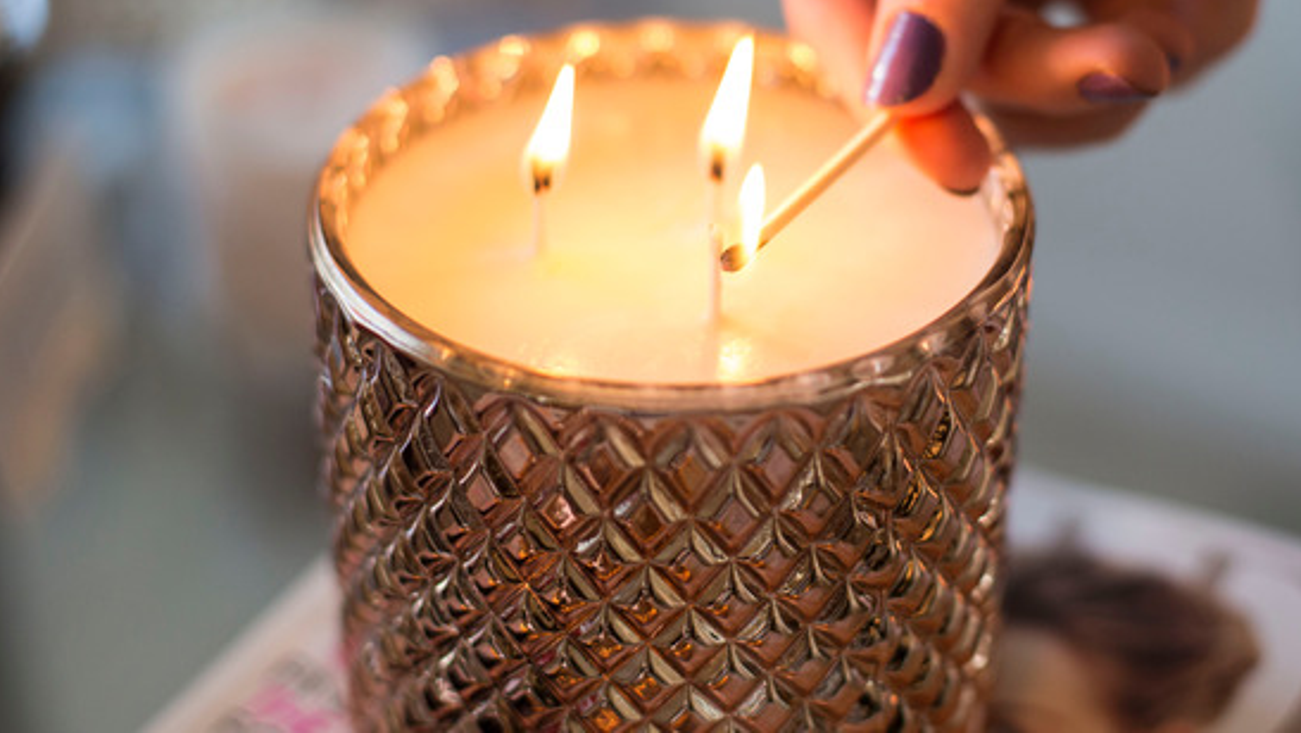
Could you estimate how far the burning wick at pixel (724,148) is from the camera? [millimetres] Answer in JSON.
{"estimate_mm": 370}
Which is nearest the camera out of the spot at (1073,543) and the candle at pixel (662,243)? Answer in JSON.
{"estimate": "candle at pixel (662,243)"}
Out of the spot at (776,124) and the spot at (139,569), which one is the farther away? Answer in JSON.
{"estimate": "spot at (139,569)"}
